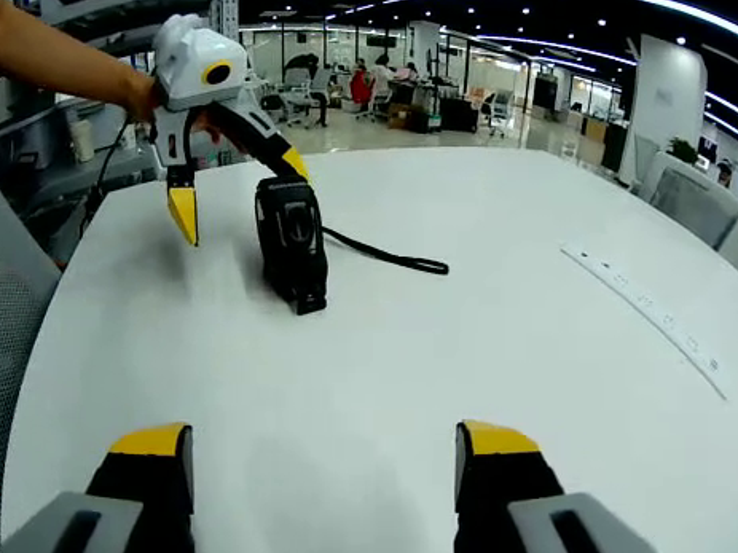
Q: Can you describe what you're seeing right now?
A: A person's hand holds a white gripper with yellow tips beside a black strapped device on a white table, with a thin white strip to the right and an office behind.
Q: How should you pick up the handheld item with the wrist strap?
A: Grip it firmly around its body and keep the loose strap from snagging.
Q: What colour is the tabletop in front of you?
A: White
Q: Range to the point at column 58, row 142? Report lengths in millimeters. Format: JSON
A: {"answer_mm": 836}
